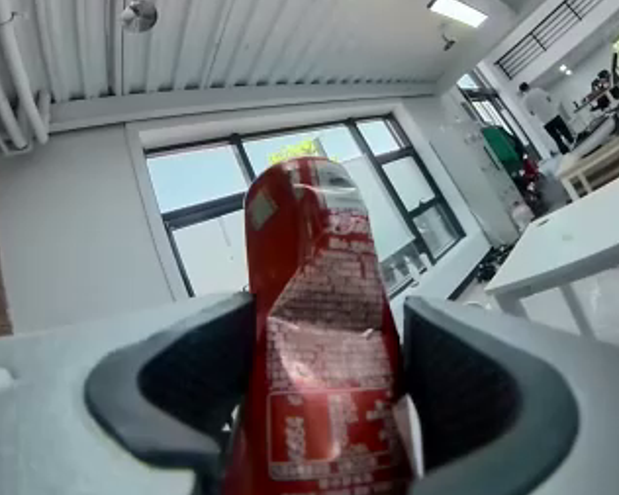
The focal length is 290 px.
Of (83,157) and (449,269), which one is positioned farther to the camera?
(449,269)

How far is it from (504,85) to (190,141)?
6.210m

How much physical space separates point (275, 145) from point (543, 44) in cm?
591.8

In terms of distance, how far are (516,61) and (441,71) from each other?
229.3 centimetres

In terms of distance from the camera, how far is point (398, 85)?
386.1 cm

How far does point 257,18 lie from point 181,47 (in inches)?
24.86

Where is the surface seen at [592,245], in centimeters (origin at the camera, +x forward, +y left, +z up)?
(60.8, -73.7, -5.1)

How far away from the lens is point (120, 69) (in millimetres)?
1707

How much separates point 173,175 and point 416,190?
119.84 inches

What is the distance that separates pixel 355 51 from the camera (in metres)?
2.696

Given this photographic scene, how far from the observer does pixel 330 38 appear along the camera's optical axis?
2.312m

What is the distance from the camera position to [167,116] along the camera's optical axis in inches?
86.91

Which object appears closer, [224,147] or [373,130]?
[224,147]

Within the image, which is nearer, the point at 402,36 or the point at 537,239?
the point at 537,239

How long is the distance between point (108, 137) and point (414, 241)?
3.372 m

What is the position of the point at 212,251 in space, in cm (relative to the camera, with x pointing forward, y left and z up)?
(246.5, 79.9, -5.3)

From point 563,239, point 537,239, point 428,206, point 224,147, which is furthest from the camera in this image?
point 428,206

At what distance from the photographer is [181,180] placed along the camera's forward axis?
2.507 meters

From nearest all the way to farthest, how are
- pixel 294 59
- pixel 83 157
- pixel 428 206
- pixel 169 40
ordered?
pixel 169 40, pixel 83 157, pixel 294 59, pixel 428 206

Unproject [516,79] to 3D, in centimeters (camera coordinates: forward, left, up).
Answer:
(474.1, -450.7, 334.1)

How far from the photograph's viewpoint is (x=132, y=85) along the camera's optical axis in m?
1.923

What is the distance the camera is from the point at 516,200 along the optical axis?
11.744 feet

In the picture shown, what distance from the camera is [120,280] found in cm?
185.2
